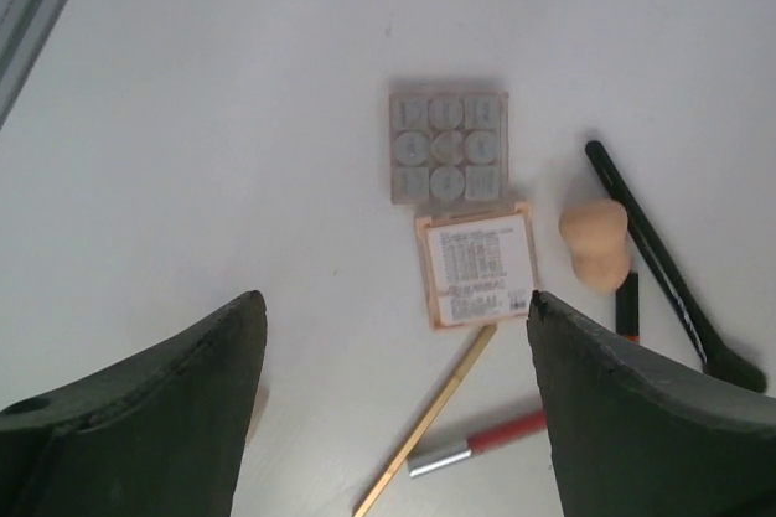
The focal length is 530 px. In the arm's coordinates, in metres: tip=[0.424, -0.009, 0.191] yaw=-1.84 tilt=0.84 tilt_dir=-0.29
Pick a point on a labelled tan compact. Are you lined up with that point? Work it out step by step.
Labelled tan compact: pixel (477, 272)
Going straight down, the gripper lands at: (393, 255)
Gap right in the picture ~ 0.049 m
Gap up in the picture ~ -0.010 m
Picture right, in the arm's axes = (cos(yaw), sin(yaw)) = (cos(-1.84), sin(-1.84)) = (-0.266, -0.964)
Picture up, in the arm's axes = (-sin(yaw), cos(yaw)) = (0.964, -0.266)
Move = gap right * picture right + gap up * picture up = 0.049 * (-0.266, -0.964) + (-0.010) * (0.964, -0.266) = (-0.023, -0.045) m
Target = tip + move = (0.424, -0.009) + (-0.023, -0.045) = (0.401, -0.054) m
Distance to move = sqrt((-0.023)**2 + (-0.045)**2) = 0.051 m
Lined up (within 0.02 m)? 0.051 >= 0.02, so no
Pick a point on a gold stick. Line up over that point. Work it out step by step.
Gold stick: pixel (427, 420)
Going straight down, the gripper lands at: (393, 255)
Gap right in the picture ~ 0.019 m
Gap up in the picture ~ -0.104 m
Picture right, in the arm's axes = (cos(yaw), sin(yaw)) = (cos(-1.84), sin(-1.84)) = (-0.266, -0.964)
Picture up, in the arm's axes = (-sin(yaw), cos(yaw)) = (0.964, -0.266)
Move = gap right * picture right + gap up * picture up = 0.019 * (-0.266, -0.964) + (-0.104) * (0.964, -0.266) = (-0.105, 0.009) m
Target = tip + move = (0.424, -0.009) + (-0.105, 0.009) = (0.319, 0.000) m
Distance to move = sqrt((-0.105)**2 + 0.009**2) = 0.105 m
Lined up to begin with (within 0.02 m)? 0.105 >= 0.02, so no
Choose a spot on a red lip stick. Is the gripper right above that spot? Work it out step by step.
Red lip stick: pixel (489, 441)
Going straight down, the gripper lands at: (393, 255)
Gap right in the picture ~ 0.058 m
Gap up in the picture ~ -0.115 m
Picture right, in the arm's axes = (cos(yaw), sin(yaw)) = (cos(-1.84), sin(-1.84)) = (-0.266, -0.964)
Picture up, in the arm's axes = (-sin(yaw), cos(yaw)) = (0.964, -0.266)
Move = gap right * picture right + gap up * picture up = 0.058 * (-0.266, -0.964) + (-0.115) * (0.964, -0.266) = (-0.126, -0.025) m
Target = tip + move = (0.424, -0.009) + (-0.126, -0.025) = (0.298, -0.034) m
Distance to move = sqrt((-0.126)**2 + (-0.025)**2) = 0.128 m
Lined up (within 0.02 m)? 0.128 >= 0.02, so no
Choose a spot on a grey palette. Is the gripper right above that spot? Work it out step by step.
Grey palette: pixel (450, 145)
Going straight down, the gripper lands at: (393, 255)
Gap right in the picture ~ 0.033 m
Gap up in the picture ~ 0.065 m
Picture right, in the arm's axes = (cos(yaw), sin(yaw)) = (cos(-1.84), sin(-1.84)) = (-0.266, -0.964)
Picture up, in the arm's axes = (-sin(yaw), cos(yaw)) = (0.964, -0.266)
Move = gap right * picture right + gap up * picture up = 0.033 * (-0.266, -0.964) + 0.065 * (0.964, -0.266) = (0.054, -0.049) m
Target = tip + move = (0.424, -0.009) + (0.054, -0.049) = (0.478, -0.058) m
Distance to move = sqrt(0.054**2 + (-0.049)**2) = 0.073 m
Lined up (within 0.02 m)? 0.073 >= 0.02, so no
